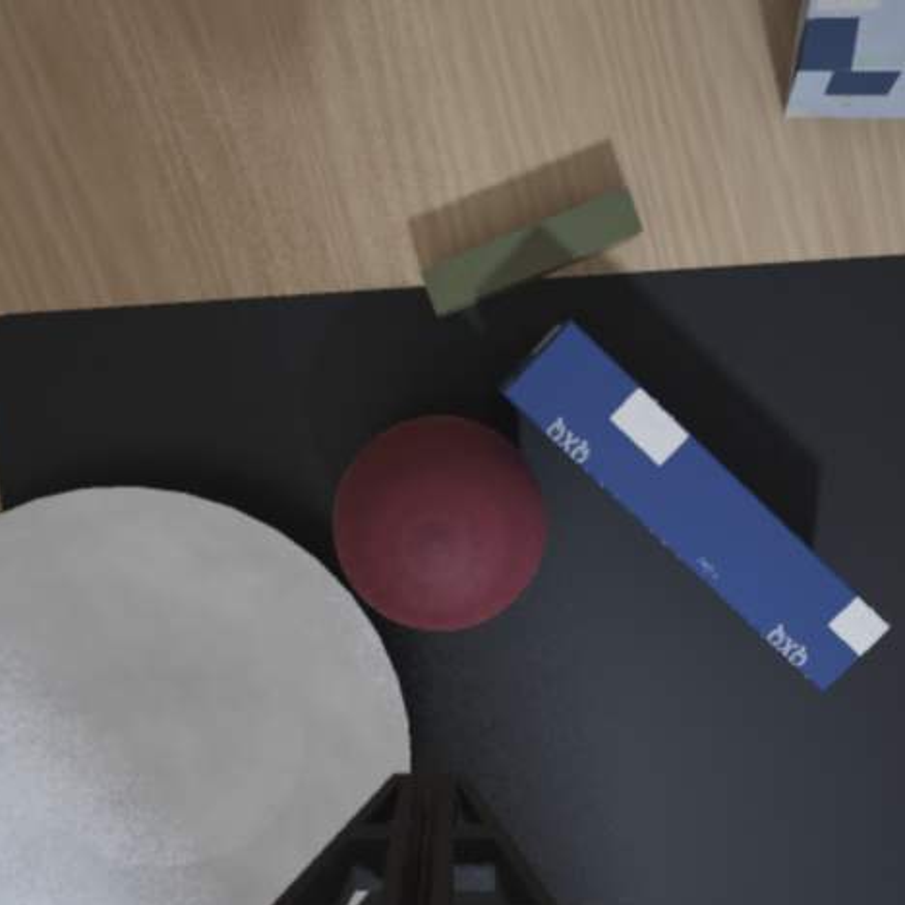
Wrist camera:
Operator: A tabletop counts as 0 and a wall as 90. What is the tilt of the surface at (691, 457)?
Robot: 0°
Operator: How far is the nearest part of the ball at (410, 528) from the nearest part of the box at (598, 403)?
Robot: 11 millimeters
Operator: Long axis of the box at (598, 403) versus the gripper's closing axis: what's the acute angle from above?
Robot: 43°
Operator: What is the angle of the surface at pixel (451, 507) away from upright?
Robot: 68°
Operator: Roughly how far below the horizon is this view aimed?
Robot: 83°
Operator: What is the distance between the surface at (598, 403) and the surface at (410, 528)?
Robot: 69 millimeters
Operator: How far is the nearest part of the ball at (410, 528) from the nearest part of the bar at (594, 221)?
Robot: 37 millimeters
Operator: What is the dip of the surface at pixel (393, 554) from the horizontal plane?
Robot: 22°
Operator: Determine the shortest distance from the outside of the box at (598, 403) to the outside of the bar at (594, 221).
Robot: 19 millimeters
